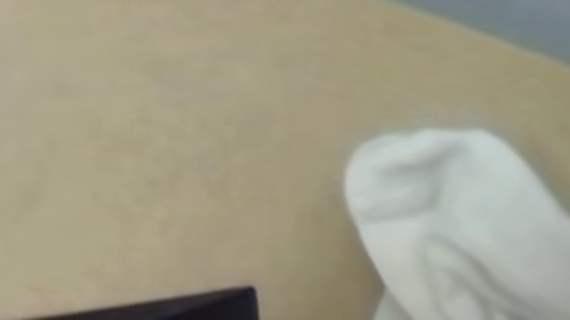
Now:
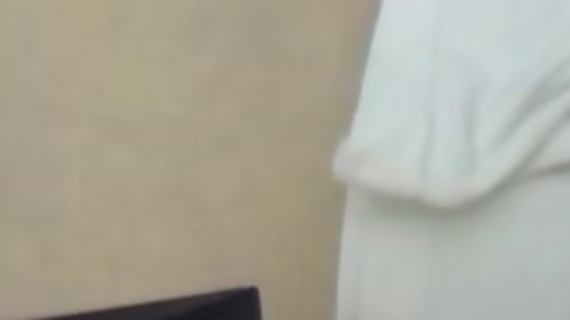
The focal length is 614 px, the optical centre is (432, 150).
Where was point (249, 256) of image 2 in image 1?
out of view
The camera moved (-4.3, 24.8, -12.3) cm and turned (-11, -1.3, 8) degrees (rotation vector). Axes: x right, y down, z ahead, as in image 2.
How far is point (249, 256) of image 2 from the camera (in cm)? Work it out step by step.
Match in image 1: out of view, so can't triangulate
Estimated depth ≈ 17.8 cm
